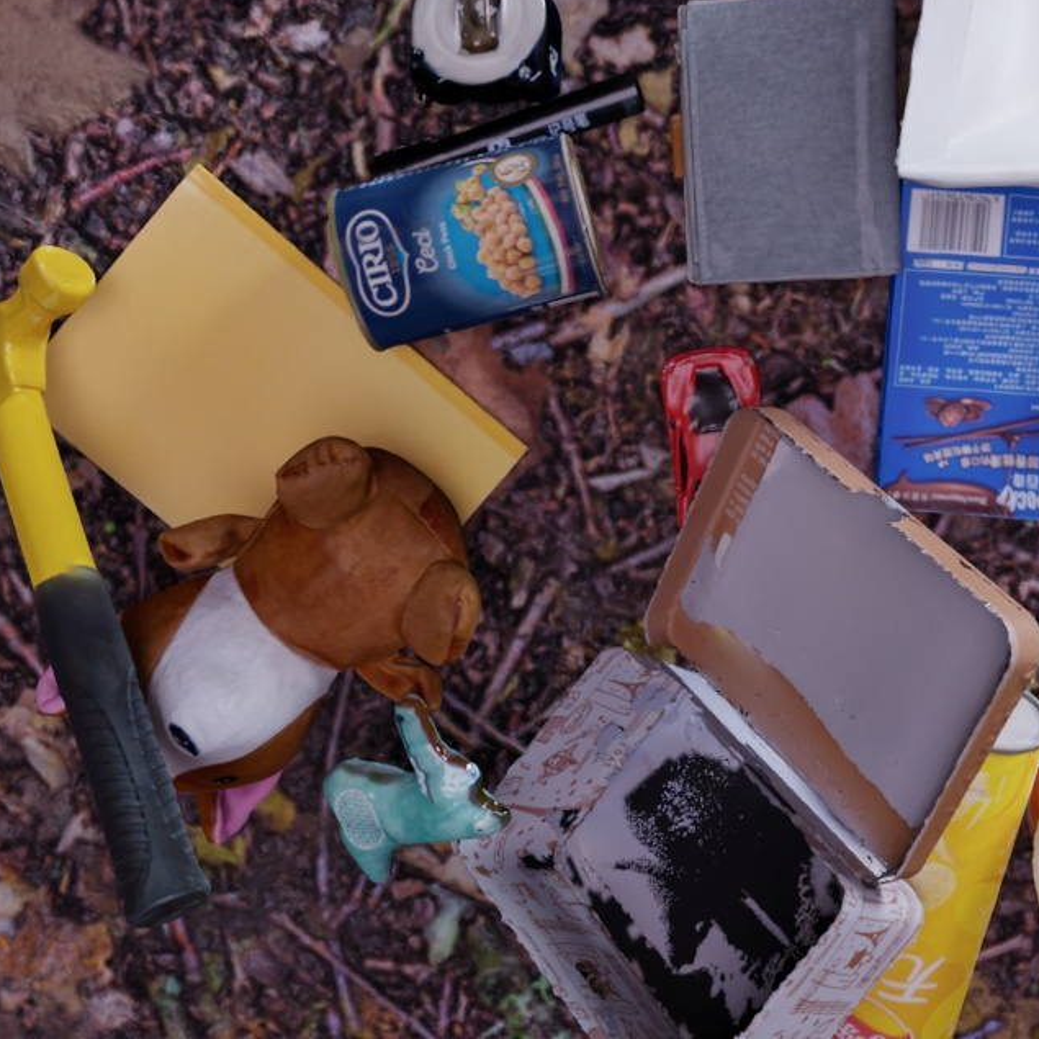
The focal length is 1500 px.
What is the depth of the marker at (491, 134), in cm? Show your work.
Edges: (369, 176), (640, 87)
Physical span parallel to the image plane ≈ 13.3 cm
Span in pixels = √((640 - 369)² + (176 - 87)²) = 285 px
Depth = focal length · physical span / span in pixels = 1500 · 13.3 / 285 = 70.0 cm
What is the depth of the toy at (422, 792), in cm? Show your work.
Edges: (398, 704), (490, 835)
Physical span parallel to the image plane ≈ 7.2 cm
Span in pixels = √((490 - 398)² + (835 - 704)²) = 160 px
Depth = focal length · physical span / span in pixels = 1500 · 7.2 / 160 = 67.5 cm
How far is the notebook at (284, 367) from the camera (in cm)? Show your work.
Edges: (134, 236), (465, 520)
Physical span parallel to the image plane ≈ 20.9 cm
Span in pixels = √((465 - 134)² + (520 - 236)²) = 436 px
Depth = focal length · physical span / span in pixels = 1500 · 20.9 / 436 = 71.9 cm
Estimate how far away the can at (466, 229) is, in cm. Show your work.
Edges: (341, 274), (590, 212)
Physical span parallel to the image plane ≈ 11.6 cm
Span in pixels = √((590 - 341)² + (274 - 212)²) = 257 px
Depth = focal length · physical span / span in pixels = 1500 · 11.6 / 257 = 67.7 cm
